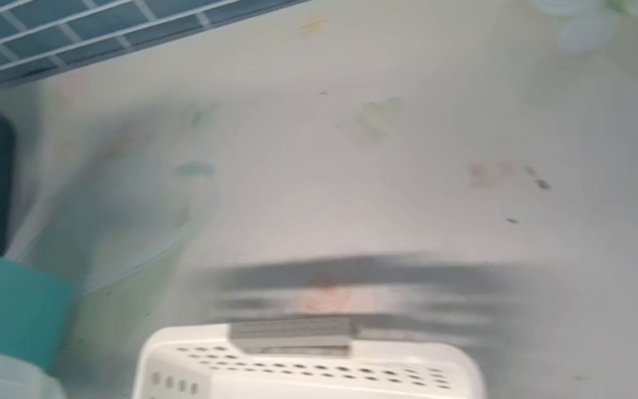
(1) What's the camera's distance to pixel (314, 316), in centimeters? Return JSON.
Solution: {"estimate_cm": 37.8}
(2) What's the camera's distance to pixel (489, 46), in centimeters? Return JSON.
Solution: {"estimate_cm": 43.2}
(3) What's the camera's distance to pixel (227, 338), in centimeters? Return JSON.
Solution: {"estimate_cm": 30.5}
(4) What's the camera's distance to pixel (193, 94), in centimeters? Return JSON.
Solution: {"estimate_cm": 52.2}
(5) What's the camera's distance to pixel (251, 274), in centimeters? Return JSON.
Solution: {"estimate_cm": 40.7}
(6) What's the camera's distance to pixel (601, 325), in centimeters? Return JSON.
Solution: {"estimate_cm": 32.5}
